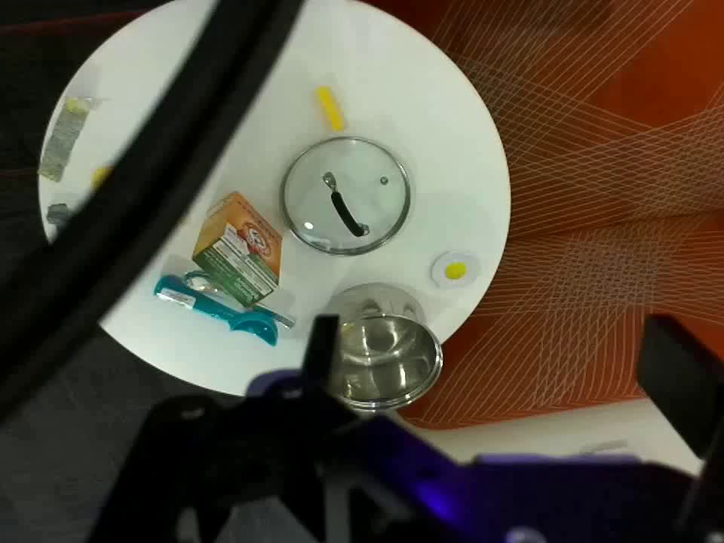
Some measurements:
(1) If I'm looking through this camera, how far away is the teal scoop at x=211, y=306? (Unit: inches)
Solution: 30.3 inches.
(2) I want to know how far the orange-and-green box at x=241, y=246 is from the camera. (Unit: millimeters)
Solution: 626 millimeters.
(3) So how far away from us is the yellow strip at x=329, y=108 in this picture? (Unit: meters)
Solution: 0.652 meters.
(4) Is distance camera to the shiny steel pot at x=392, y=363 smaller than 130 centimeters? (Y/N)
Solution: Y.
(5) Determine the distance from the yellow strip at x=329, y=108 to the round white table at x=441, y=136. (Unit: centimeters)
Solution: 14.4 centimeters.
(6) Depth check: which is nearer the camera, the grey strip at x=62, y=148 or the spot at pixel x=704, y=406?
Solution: The spot at pixel x=704, y=406.
